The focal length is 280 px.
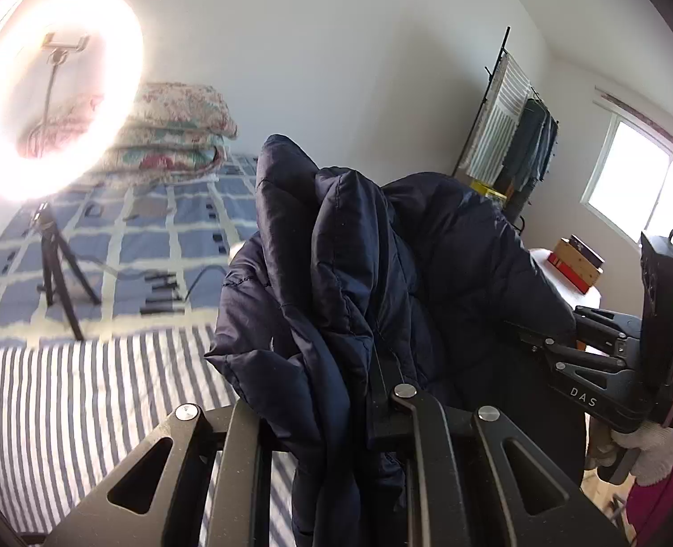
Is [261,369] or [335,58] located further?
[335,58]

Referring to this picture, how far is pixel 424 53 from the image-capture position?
123.6cm

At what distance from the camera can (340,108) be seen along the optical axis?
1318 mm

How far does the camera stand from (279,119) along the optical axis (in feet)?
3.973

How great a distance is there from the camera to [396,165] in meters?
1.737

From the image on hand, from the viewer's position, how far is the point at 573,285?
127.9cm

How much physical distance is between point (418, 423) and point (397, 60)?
1.774 metres

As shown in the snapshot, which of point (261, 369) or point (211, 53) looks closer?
point (261, 369)

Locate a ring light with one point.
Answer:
[58,98]

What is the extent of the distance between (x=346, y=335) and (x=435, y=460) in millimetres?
51

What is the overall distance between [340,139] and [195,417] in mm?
1606

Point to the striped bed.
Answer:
(67, 388)

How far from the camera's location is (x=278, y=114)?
3.913ft

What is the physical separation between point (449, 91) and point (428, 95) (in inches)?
8.07

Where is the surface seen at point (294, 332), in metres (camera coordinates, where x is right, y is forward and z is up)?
(-0.013, 0.083, -0.018)

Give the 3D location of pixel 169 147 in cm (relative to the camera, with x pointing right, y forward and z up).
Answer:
(-53.5, 68.6, 39.8)

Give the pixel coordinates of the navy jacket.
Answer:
(380,272)

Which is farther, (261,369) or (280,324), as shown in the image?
(280,324)

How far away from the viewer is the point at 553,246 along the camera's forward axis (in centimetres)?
205.2

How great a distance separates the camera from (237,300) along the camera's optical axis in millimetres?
93
